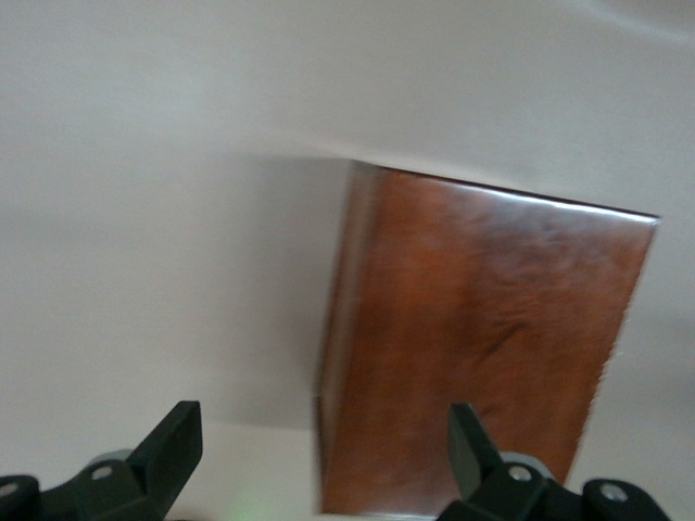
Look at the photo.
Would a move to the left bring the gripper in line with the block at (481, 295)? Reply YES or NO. NO
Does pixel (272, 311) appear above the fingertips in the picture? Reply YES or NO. YES
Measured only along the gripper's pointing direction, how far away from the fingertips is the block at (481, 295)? 211 mm
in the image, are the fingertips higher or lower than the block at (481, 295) lower
